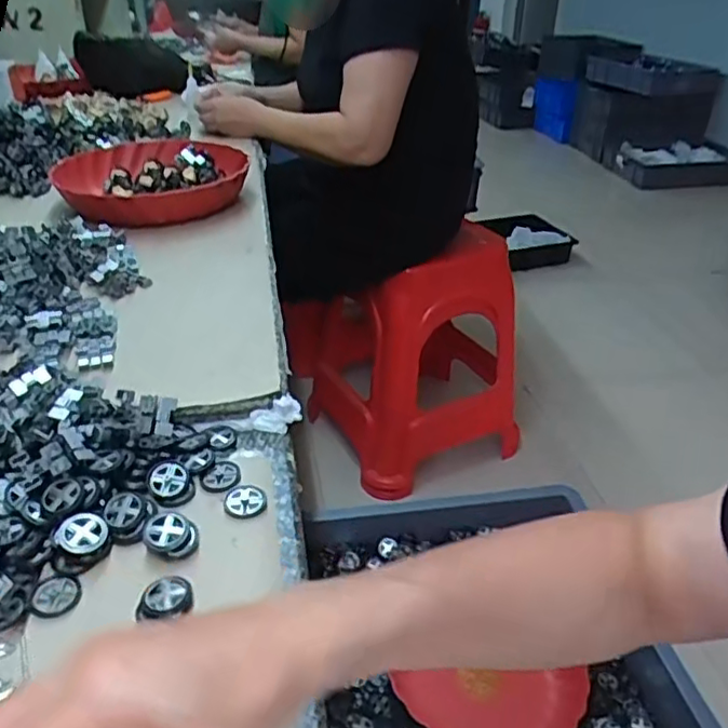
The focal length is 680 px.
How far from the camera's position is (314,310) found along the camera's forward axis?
4.895 ft

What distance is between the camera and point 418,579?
0.984ft

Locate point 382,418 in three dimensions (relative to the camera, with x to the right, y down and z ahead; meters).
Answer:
(0.038, 0.111, 1.380)

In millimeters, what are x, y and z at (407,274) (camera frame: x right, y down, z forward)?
(79, -160, 1222)

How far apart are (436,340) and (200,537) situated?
1.268 metres

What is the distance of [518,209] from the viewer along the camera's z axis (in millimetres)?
2450

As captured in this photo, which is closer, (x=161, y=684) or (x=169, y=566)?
(x=161, y=684)

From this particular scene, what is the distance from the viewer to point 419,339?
1.335m

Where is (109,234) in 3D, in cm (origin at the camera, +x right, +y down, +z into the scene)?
(-28.0, -14.2, 74.9)

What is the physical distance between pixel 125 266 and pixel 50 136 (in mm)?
452

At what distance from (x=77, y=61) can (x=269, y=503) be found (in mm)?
1294

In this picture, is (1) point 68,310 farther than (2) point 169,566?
Yes

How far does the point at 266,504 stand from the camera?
17.55 inches

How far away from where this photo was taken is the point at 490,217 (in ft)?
7.938

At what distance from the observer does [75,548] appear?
40.1 centimetres

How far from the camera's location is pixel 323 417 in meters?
1.572

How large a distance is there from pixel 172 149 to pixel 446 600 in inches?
31.77

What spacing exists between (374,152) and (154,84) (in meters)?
0.632

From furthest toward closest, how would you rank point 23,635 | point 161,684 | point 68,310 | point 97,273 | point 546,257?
point 546,257 → point 97,273 → point 68,310 → point 23,635 → point 161,684

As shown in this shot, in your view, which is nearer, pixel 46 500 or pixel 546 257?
pixel 46 500

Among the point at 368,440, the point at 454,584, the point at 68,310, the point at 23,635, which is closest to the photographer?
the point at 454,584

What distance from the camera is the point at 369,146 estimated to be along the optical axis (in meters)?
0.999

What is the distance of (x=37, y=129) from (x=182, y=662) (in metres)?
0.986
